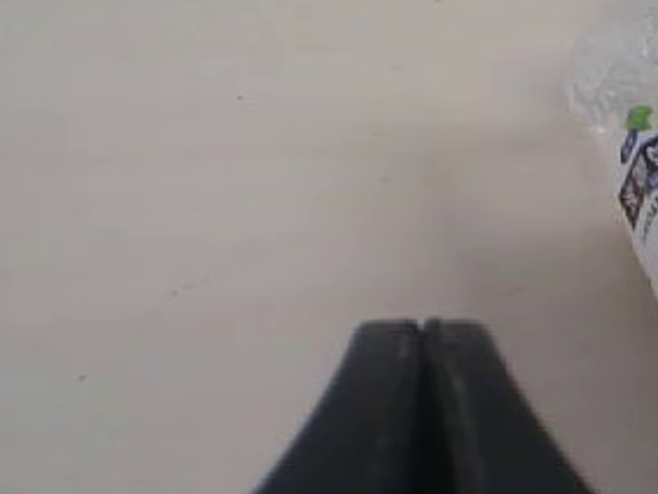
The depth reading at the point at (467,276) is 15.3 inches.
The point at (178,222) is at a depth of 16.0 inches.
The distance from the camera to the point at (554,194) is 16.6 inches.
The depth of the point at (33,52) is 19.1 inches.
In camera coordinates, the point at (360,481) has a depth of 3.4 inches.
